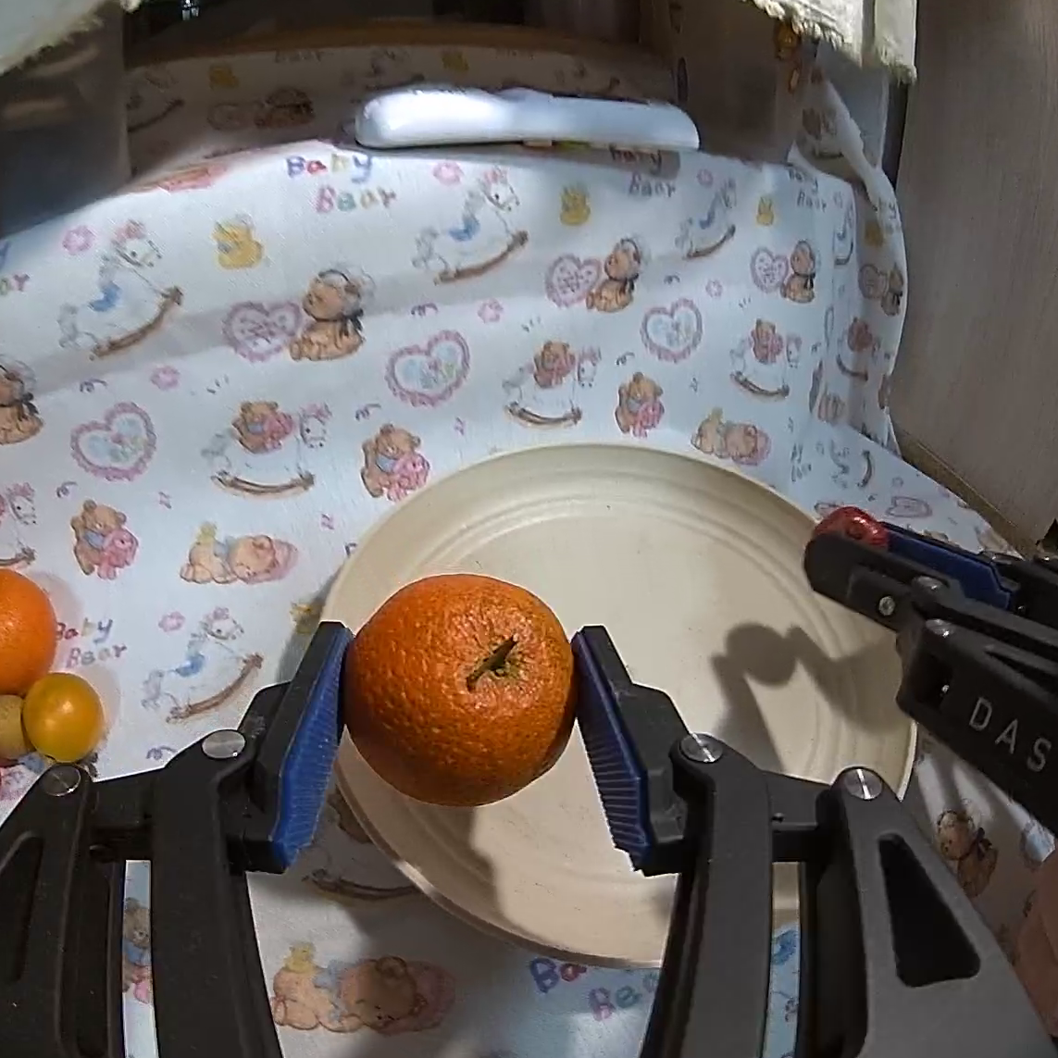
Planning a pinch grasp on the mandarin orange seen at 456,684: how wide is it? 44 millimeters
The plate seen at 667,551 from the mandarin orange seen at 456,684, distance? 145 millimeters
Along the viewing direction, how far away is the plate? 214 millimeters
